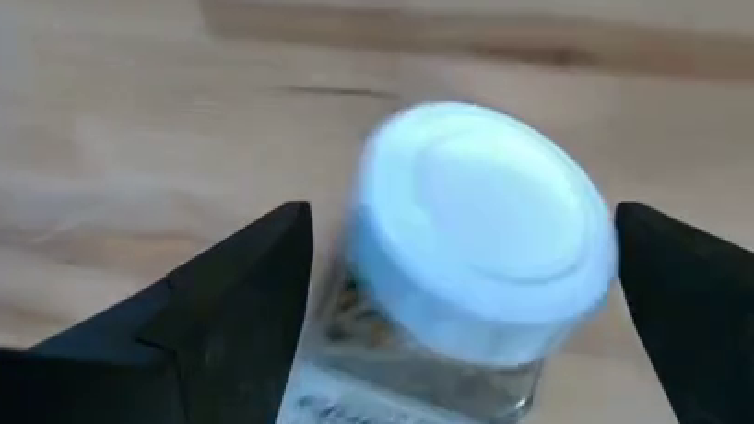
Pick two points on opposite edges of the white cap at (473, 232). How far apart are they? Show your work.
Physical span ≈ 4.0 cm
Edge pixels: (390, 316), (558, 148)
Span in the image = √((558 - 390)² + (316 - 148)²) = 238 px
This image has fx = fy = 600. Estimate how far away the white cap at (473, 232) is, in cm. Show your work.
Distance from the camera = focal length · physical span / span in the image = 600 · 4.0 / 238 = 10.1 cm
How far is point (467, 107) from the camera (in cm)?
10.6
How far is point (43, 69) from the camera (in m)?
0.127
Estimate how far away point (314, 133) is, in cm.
12.5
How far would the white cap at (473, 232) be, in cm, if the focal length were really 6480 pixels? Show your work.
Distance from the camera = focal length · physical span / span in the image = 6480 · 4.0 / 238 = 108.9 cm
